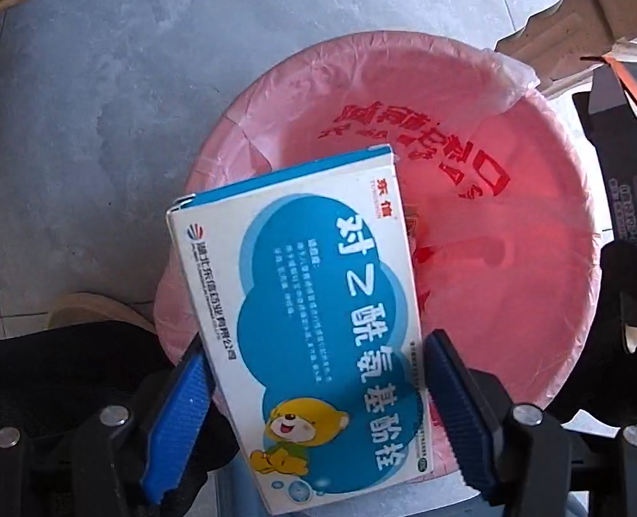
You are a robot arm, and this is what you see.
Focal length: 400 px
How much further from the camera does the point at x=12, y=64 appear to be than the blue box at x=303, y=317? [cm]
Looks like 29.0 centimetres.
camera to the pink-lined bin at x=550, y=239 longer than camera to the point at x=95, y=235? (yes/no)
No.
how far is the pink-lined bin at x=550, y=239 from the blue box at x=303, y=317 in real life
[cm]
Roughly 22.4 centimetres.
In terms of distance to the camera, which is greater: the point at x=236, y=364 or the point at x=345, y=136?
The more distant is the point at x=345, y=136.
